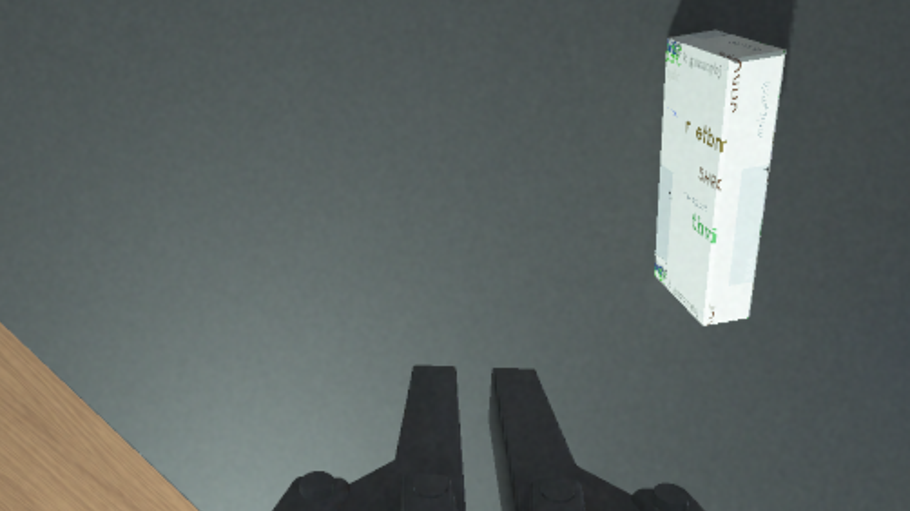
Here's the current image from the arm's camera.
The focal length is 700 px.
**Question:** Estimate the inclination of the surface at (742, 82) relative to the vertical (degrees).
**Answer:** 89°

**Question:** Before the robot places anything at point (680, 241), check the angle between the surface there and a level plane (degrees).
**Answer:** 90°

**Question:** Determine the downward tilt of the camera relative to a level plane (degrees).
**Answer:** 63°

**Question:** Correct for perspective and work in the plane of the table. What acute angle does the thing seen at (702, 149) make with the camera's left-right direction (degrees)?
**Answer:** 84°

